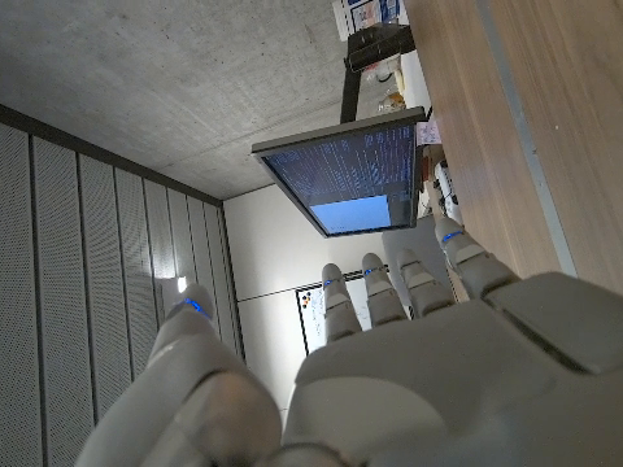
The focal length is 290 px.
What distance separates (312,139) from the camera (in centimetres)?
62.3

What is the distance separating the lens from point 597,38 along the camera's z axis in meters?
0.16

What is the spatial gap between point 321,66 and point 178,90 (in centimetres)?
68.4

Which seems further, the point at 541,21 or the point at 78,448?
the point at 78,448

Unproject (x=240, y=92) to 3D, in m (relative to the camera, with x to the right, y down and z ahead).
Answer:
(-0.353, -0.647, 1.485)

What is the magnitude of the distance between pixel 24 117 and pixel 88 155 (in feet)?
0.92

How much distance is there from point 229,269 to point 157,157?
3.356 feet

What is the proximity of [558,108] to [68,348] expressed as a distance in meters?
1.70

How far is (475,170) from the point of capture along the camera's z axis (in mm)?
382

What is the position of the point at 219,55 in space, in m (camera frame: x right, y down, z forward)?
(-0.386, -0.692, 1.260)

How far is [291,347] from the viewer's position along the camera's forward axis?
7.724 feet

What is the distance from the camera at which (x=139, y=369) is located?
153.4cm

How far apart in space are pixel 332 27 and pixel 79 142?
1380 millimetres

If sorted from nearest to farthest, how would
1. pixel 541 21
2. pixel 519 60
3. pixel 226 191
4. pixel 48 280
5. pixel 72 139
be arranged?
pixel 541 21, pixel 519 60, pixel 48 280, pixel 72 139, pixel 226 191

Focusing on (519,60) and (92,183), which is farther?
(92,183)

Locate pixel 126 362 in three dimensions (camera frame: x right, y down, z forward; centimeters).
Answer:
(-95.4, 61.7, 147.3)

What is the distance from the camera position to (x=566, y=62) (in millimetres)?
183

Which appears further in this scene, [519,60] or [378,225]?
[378,225]

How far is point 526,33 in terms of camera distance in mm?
217

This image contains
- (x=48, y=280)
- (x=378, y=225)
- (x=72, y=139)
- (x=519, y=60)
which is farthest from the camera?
(x=72, y=139)

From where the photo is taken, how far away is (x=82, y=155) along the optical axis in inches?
60.81

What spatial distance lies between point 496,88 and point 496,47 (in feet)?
0.11

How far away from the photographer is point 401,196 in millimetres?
879
